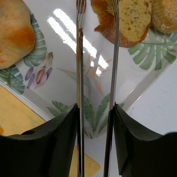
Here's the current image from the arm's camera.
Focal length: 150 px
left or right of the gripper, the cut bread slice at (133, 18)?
right
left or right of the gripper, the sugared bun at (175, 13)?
right
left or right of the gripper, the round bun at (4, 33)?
left
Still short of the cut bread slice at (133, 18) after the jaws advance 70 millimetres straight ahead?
yes
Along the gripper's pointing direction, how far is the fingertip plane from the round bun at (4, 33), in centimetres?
about 7.2 centimetres
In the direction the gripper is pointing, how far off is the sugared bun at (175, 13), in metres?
about 0.110 metres
